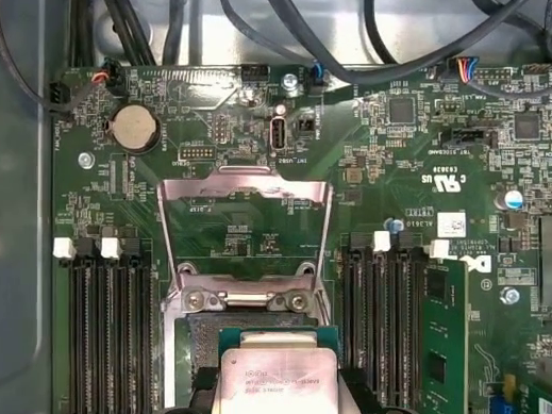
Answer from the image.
1. How much distance lies between the spot at pixel (40, 325) and the spot at pixel (382, 12), point to point?
a) 16.8 inches
b) 8.6 inches
b
2. I want to know how far the spot at pixel (51, 83) is from the spot at pixel (402, 328).
a) 12.9 inches
b) 22.4 inches
c) 7.5 inches
c
3. How far does the spot at pixel (64, 35) sit from the spot at pixel (115, 193)?
a) 3.3 inches
b) 1.0 inches
c) 1.8 inches
d) 6.2 inches
a
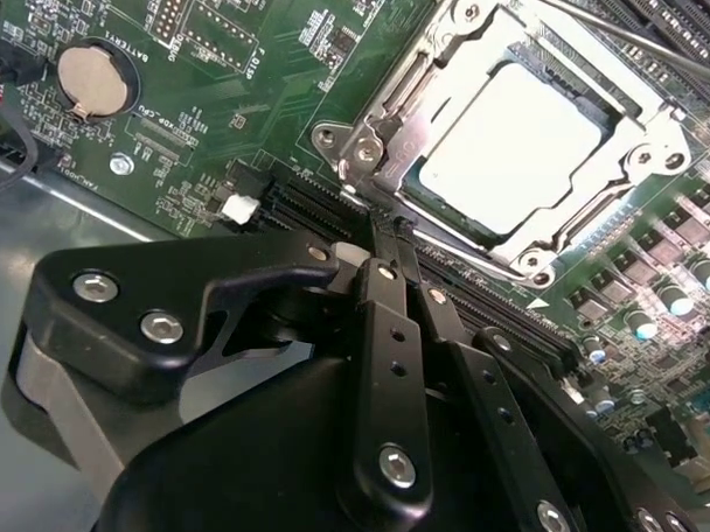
4. How much distance lies between the spot at pixel (69, 14) and the spot at pixel (387, 65), point to point?
a) 3.6 inches
b) 6.1 inches
a
5. I want to know how far the spot at pixel (634, 515) is from the spot at pixel (133, 403).
a) 3.3 inches
b) 7.0 inches
a
6. How far does the spot at pixel (69, 72) sit from the spot at pixel (431, 520)?
a) 5.8 inches
b) 11.8 inches
a
